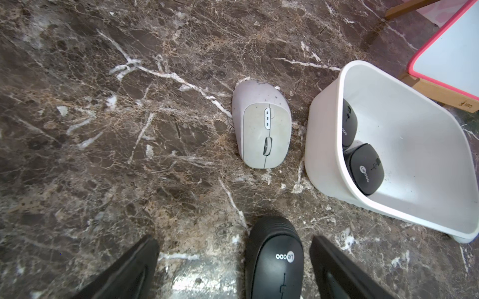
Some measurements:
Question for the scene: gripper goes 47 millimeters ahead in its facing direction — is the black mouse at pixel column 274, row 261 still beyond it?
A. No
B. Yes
A
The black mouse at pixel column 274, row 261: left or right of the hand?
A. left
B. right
B
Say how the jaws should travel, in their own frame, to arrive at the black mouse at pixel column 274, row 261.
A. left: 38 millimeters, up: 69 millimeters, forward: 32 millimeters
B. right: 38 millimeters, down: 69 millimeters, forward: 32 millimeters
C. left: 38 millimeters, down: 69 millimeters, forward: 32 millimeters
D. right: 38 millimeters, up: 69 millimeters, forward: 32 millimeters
B
